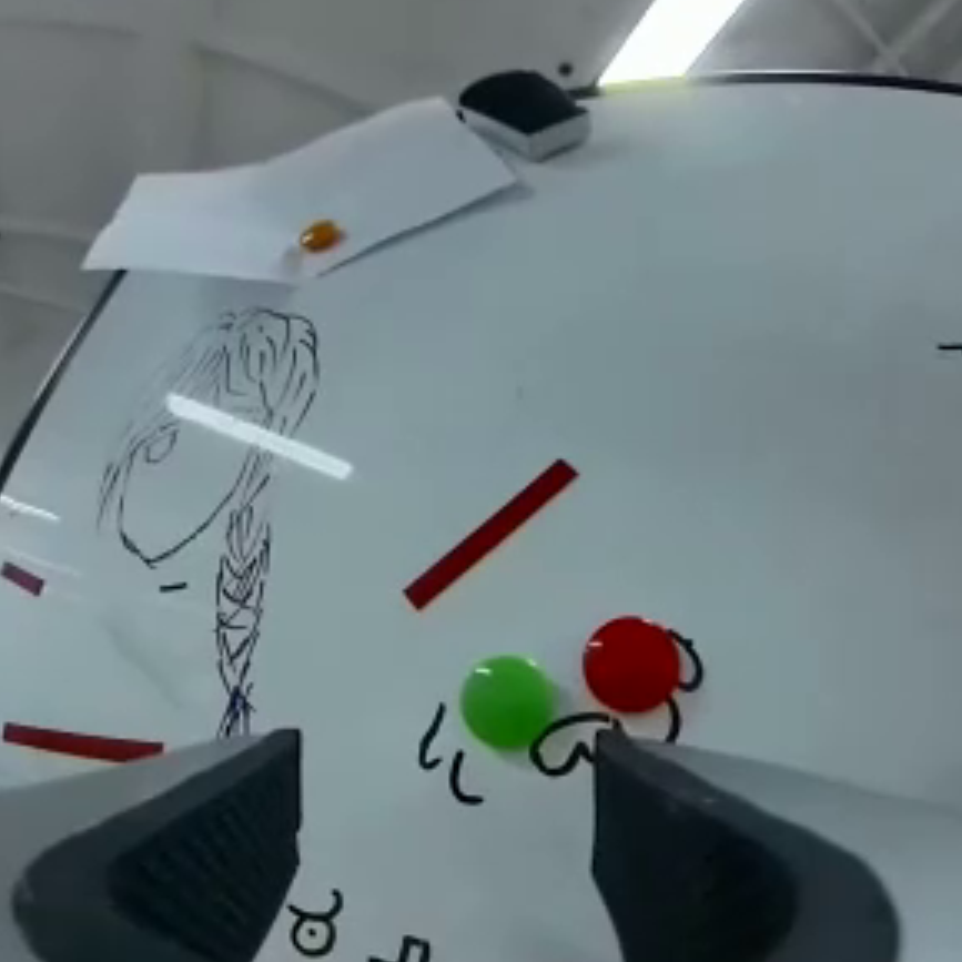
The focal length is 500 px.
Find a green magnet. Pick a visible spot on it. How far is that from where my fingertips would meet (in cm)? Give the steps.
Where the fingertips would meet: pixel (414, 722), depth ≈ 10.7 cm
Green magnet: pixel (507, 700), depth ≈ 15.1 cm
Ahead = object depth - fingertip depth = 15.1 - 10.7 = 4.4 cm
Right of the fingertips ≈ 2.6 cm
Down from the fingertips ≈ 1.5 cm
Distance = √(ahead² + right² + down²) = √(4.4² + 2.6² + 1.5²) = 5.3 cm
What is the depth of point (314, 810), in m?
0.153
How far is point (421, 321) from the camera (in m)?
0.261
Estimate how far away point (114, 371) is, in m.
0.343
